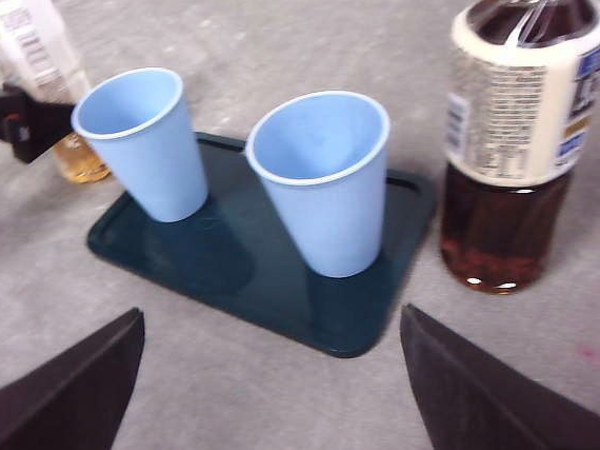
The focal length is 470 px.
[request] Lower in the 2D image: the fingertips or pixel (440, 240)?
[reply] The fingertips are lower in the 2D image.
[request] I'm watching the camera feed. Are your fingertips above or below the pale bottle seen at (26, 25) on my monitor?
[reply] The fingertips appear below the pale bottle seen at (26, 25) in the photo.
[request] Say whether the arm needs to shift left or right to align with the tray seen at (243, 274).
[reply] Should be left.
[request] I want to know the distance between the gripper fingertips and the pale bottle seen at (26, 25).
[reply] It measures 13.1 in.
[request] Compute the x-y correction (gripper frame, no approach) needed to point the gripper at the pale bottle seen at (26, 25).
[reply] Move 7.1 in to the left and 2.8 in up.
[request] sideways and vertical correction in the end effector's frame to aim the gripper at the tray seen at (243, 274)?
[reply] Aligning the claw with the tray seen at (243, 274) in the end effector's frame takes 0.8 in to the left and 4.0 in down.
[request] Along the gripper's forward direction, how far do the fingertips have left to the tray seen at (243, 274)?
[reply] Looks like 8.1 in.
